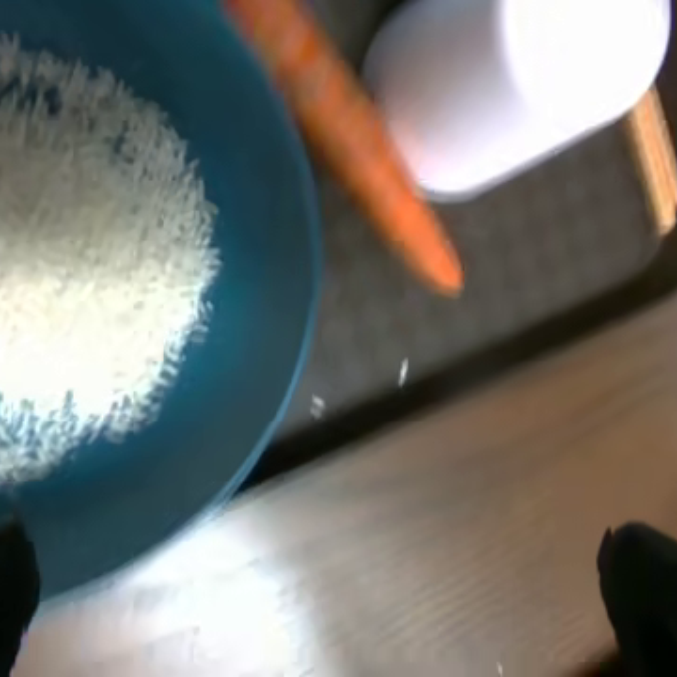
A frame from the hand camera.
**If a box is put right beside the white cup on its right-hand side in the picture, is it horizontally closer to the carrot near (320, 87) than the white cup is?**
no

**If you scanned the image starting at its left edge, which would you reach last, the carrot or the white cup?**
the white cup

